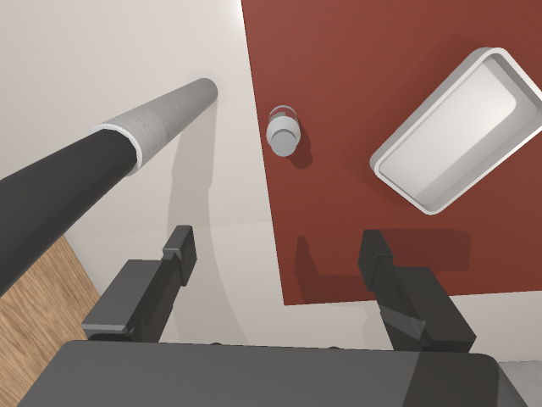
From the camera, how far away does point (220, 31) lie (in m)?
0.907

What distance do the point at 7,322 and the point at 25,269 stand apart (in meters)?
1.179

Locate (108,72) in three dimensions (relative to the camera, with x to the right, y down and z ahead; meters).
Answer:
(-0.566, -0.457, 0.977)

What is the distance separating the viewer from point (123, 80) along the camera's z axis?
3.243ft

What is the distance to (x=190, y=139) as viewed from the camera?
1089mm

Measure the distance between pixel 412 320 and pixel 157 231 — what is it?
1356 millimetres

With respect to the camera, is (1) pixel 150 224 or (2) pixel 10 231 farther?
(1) pixel 150 224

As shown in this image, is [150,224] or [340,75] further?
[150,224]

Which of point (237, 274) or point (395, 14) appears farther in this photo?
point (237, 274)

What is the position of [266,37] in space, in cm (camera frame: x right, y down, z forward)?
(-0.6, -22.5, 38.0)

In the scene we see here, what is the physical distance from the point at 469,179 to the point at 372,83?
0.227 meters

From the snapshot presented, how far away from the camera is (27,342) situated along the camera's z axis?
1117mm

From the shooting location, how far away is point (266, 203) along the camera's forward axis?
1.223 metres

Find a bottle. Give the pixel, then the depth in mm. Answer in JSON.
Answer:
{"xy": [283, 131], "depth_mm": 327}

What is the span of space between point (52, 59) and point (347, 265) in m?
1.166

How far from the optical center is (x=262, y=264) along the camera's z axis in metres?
1.397

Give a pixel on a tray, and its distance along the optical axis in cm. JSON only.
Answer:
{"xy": [461, 131], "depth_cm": 43.2}

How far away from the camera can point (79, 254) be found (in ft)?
4.598

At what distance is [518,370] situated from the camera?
1682 millimetres
